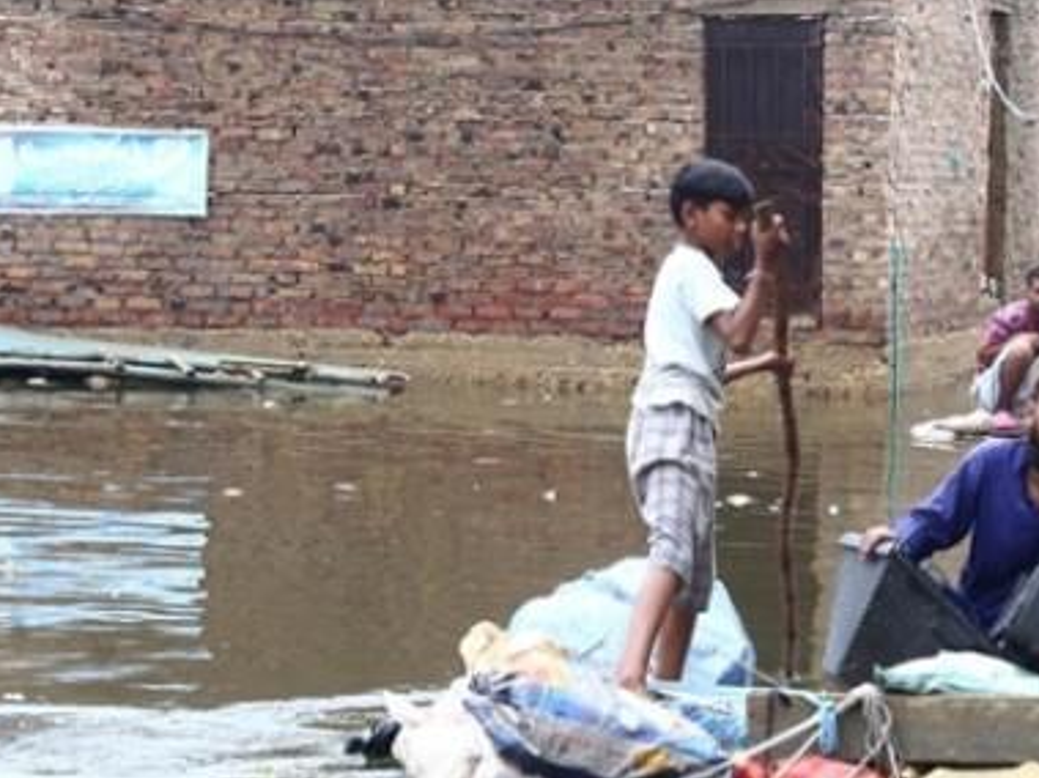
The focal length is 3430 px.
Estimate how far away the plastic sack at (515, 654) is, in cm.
849.2
